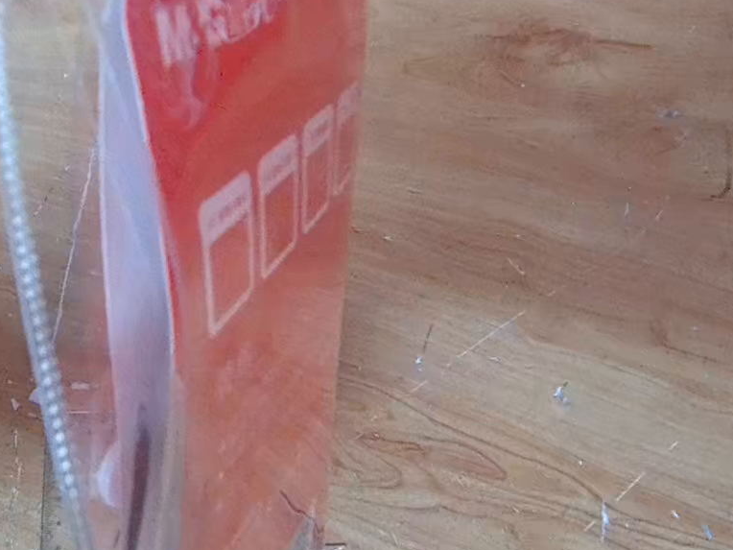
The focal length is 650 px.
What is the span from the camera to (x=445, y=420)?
11.40 inches

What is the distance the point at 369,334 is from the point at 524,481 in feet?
0.251

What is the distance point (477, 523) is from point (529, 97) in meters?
0.173

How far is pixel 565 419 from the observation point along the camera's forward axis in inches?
11.49

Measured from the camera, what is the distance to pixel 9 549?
26.3 cm

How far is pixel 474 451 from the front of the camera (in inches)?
11.29

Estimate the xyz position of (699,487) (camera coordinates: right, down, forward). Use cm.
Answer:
(11.1, 7.1, 28.8)

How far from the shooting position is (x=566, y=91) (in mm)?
329

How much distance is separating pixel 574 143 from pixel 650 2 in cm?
7.1

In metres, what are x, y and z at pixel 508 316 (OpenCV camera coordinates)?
(0.052, 0.015, 0.302)

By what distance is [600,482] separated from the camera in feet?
0.940

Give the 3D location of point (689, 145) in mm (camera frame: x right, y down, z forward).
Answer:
(122, -50, 323)

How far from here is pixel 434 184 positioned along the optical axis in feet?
1.039

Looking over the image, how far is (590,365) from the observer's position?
11.73 inches

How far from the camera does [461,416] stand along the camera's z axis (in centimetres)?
29.0
